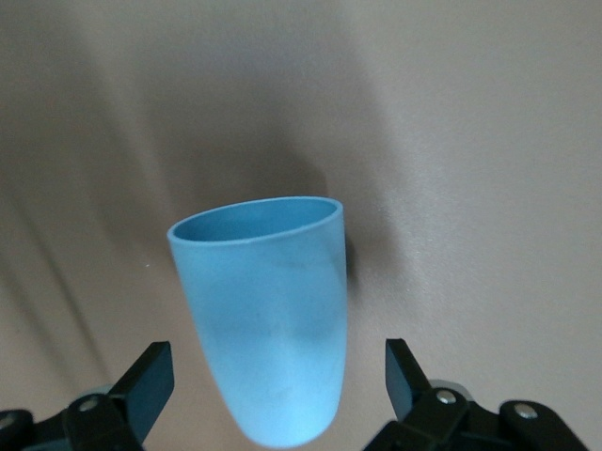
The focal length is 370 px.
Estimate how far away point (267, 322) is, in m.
0.14
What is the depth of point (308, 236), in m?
0.14
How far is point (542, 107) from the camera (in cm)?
18.3
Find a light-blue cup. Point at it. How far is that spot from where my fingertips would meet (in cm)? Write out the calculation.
Where the fingertips would meet: pixel (279, 359), depth ≈ 16.4 cm
Light-blue cup: pixel (260, 263), depth ≈ 13.4 cm
Ahead = object depth - fingertip depth = 13.4 - 16.4 = -3.0 cm
Right of the fingertips ≈ -0.5 cm
Down from the fingertips ≈ -4.6 cm
Total distance = √(ahead² + right² + down²) = √((-3.0)² + (-0.5)² + (-4.6)²) = 5.5 cm
